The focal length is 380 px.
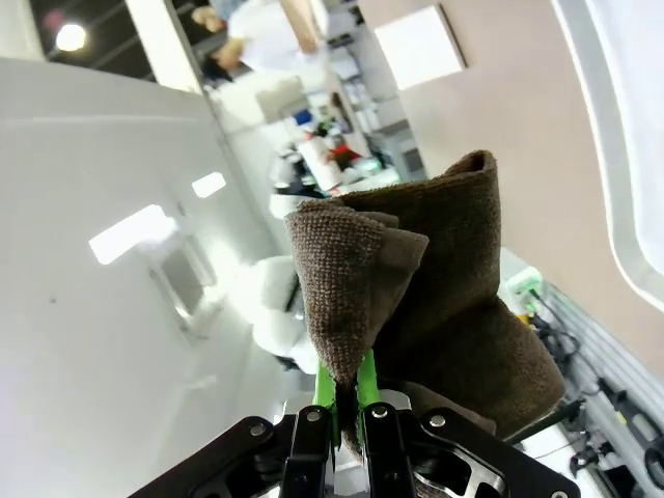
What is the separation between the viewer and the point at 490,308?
0.527 feet

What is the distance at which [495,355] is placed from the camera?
5.92 inches

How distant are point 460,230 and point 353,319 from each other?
0.187 ft

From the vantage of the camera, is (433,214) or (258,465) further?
(433,214)

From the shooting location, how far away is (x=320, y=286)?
0.11m

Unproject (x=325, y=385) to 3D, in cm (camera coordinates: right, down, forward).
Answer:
(0.0, 3.9, 11.3)

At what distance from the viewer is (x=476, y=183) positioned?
133 millimetres

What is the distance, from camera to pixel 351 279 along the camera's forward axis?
0.11 metres

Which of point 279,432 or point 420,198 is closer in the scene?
point 279,432

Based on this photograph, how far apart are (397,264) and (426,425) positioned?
0.161 feet

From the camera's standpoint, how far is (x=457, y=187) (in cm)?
13.2

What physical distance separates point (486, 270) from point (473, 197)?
0.03 m

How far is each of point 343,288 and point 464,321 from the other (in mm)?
73

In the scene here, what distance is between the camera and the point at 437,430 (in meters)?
0.09

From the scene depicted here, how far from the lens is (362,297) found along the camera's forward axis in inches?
4.46

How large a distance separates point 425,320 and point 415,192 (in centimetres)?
5.2

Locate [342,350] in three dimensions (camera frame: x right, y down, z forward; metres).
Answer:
(0.005, 0.027, 0.114)

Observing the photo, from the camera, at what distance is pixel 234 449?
8.5cm

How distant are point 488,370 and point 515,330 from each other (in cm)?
2.4

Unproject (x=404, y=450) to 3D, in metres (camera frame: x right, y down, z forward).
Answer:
(0.019, 0.046, 0.082)

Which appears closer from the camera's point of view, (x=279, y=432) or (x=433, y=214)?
(x=279, y=432)
